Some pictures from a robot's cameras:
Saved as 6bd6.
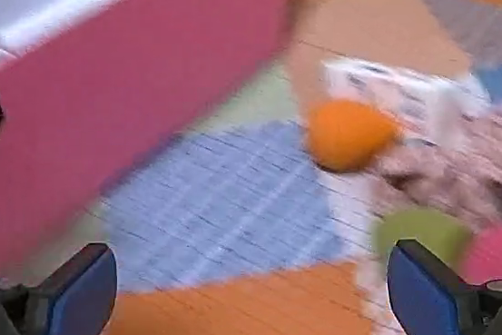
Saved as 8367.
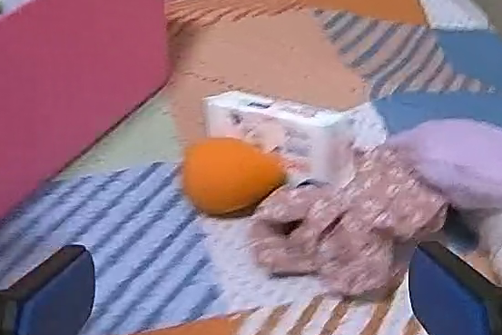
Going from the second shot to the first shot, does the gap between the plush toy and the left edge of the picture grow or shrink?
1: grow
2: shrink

1

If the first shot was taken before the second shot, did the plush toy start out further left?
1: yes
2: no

2

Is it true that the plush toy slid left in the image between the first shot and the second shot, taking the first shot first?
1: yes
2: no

1

